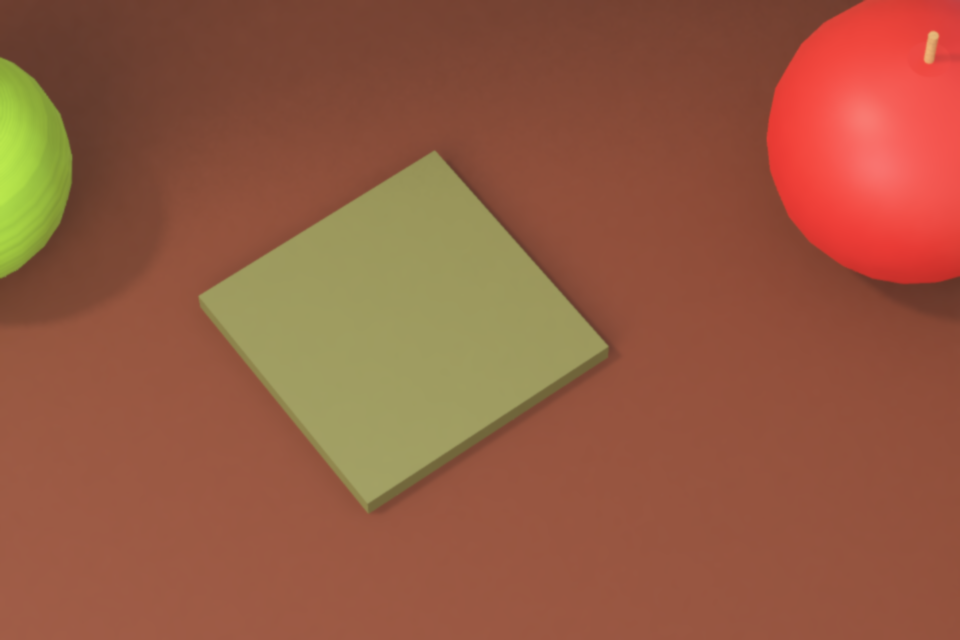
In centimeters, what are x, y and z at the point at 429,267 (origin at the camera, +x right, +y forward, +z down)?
(-1.3, 83.7, -1.4)

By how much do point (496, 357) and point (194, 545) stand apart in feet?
0.31

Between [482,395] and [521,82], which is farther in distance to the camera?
[521,82]

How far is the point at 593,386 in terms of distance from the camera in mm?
824

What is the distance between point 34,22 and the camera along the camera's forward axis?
88.8 centimetres

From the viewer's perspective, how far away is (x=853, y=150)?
31.08 inches

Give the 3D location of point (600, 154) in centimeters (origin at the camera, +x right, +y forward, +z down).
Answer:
(3.3, 86.2, -4.5)

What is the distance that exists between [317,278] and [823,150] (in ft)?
0.46

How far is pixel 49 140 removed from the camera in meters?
0.81

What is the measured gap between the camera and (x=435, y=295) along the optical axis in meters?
0.83

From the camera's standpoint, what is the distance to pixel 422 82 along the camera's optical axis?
87.5cm

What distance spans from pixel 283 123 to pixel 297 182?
0.02 metres

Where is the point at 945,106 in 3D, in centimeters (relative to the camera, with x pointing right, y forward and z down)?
(11.6, 78.5, -5.3)

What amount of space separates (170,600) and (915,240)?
209 mm

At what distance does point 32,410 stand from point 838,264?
8.57 inches

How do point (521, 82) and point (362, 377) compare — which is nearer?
point (362, 377)

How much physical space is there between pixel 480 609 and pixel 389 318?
3.38 inches

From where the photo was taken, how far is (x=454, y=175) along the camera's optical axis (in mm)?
852

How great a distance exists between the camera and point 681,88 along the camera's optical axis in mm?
873

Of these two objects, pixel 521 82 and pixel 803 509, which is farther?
pixel 521 82

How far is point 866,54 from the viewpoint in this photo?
0.79 meters
